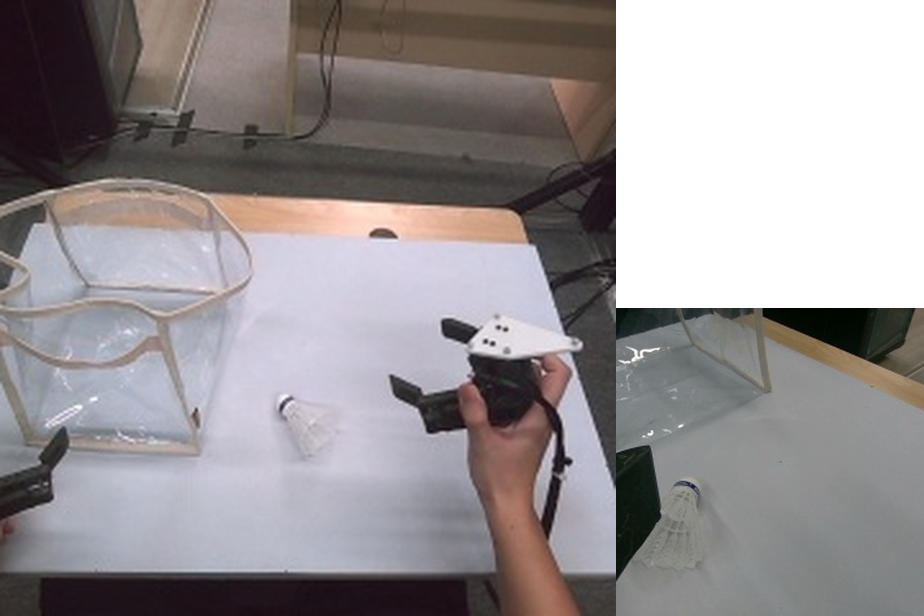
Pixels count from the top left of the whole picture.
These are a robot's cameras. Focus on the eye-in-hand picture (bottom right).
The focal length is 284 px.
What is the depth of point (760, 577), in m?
0.222
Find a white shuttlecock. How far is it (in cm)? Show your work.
Position in the image: (673, 528)
Edges: (663, 567), (700, 495)
Span in the image = √((700 - 663)² + (567 - 495)²) = 81 px
True span ≈ 6.6 cm
Distance from the camera = focal length × true span / span in the image = 284 × 6.6 / 81 = 23.1 cm
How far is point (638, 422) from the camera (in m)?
0.348
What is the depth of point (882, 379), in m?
0.463
